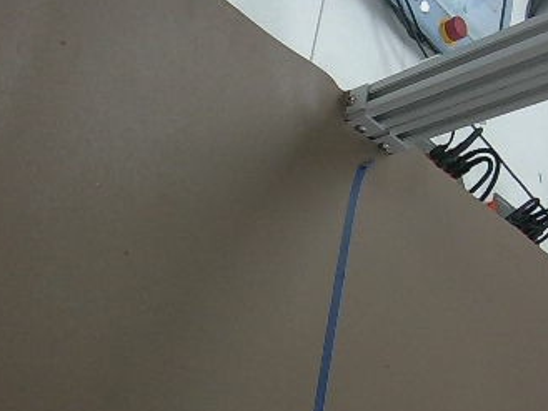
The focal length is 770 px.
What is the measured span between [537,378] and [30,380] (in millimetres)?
562

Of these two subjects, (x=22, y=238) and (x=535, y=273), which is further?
(x=535, y=273)

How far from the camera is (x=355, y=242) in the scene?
0.65 metres

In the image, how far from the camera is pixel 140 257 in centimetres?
49.7

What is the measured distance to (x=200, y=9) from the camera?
0.58 metres

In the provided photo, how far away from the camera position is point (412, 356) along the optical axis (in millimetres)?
669

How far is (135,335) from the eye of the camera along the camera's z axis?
18.99 inches

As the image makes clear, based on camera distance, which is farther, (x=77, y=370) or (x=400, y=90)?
(x=400, y=90)

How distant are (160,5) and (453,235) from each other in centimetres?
36.5

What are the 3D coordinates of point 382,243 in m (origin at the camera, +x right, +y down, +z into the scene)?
(0.094, 0.033, 0.672)

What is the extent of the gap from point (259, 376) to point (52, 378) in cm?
15.8

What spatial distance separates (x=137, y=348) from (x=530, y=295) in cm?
50.1

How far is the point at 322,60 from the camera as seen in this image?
0.84 m

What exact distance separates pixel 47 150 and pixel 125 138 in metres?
0.06

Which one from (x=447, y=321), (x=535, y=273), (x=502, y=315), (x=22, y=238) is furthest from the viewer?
(x=535, y=273)

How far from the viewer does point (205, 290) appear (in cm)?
52.7

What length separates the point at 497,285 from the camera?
788 mm

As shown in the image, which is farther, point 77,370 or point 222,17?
point 222,17

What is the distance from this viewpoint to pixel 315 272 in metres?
0.61

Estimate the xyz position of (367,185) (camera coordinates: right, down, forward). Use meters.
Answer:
(0.081, -0.017, 0.674)

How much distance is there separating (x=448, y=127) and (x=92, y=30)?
299mm

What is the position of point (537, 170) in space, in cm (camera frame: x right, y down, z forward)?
(38.0, -5.0, 112.3)

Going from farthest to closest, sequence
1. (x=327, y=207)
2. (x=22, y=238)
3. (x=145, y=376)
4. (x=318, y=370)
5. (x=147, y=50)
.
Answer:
1. (x=327, y=207)
2. (x=318, y=370)
3. (x=147, y=50)
4. (x=145, y=376)
5. (x=22, y=238)
